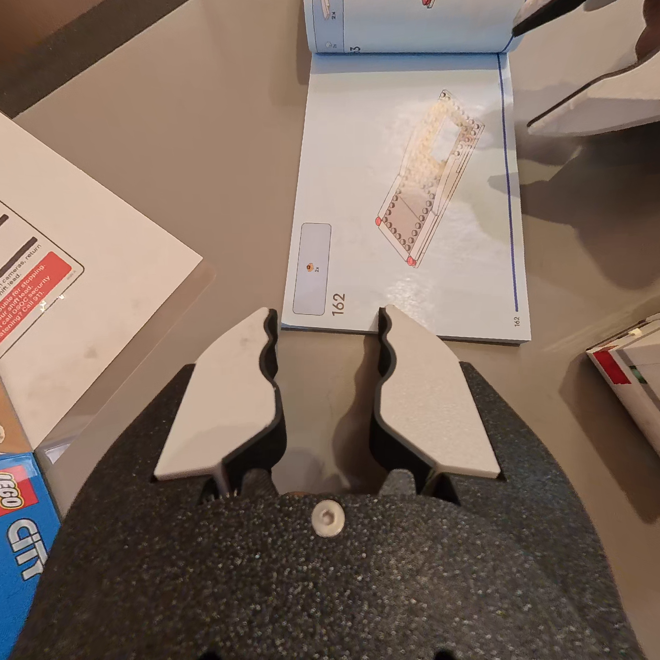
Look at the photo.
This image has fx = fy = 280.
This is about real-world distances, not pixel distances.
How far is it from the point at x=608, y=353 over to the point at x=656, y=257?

I get 78 mm.

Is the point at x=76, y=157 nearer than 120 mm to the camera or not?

no

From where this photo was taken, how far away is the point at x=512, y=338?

That's 139 mm.

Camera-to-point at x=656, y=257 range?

It's about 151 mm away.

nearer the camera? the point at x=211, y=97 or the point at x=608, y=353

Going with the point at x=608, y=353.

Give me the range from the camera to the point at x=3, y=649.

Looks like 94 mm.

